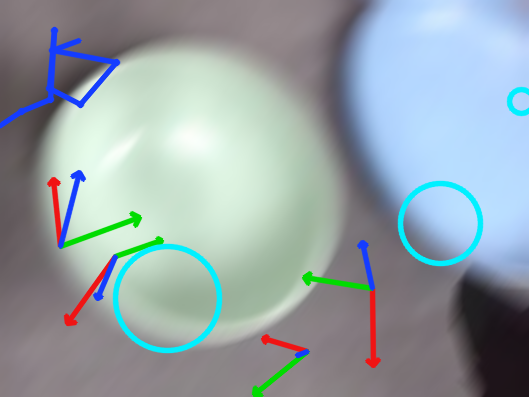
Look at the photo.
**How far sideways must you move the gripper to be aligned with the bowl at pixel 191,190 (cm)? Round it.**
2 centimetres left or so.

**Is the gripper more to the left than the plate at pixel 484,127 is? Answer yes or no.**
Yes

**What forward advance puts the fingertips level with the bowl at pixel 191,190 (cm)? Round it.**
Looks like 21 centimetres.

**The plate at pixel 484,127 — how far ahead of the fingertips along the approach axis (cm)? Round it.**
29 centimetres or so.

